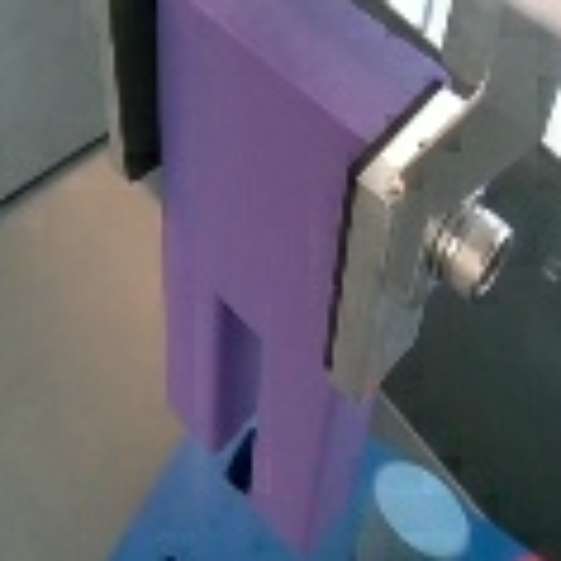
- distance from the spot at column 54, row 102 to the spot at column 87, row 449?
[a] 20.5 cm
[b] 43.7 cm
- [a]
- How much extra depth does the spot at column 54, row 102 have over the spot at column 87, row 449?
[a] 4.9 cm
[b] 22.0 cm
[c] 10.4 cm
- [c]
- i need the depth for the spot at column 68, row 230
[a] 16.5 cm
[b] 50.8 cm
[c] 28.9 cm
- [b]
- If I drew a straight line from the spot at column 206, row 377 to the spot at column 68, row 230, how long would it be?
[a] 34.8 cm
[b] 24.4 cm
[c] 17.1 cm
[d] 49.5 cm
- [a]
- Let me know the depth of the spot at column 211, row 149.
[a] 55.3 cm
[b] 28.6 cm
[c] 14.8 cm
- [c]
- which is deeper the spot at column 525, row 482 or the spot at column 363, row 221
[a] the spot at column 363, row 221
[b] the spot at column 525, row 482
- [b]
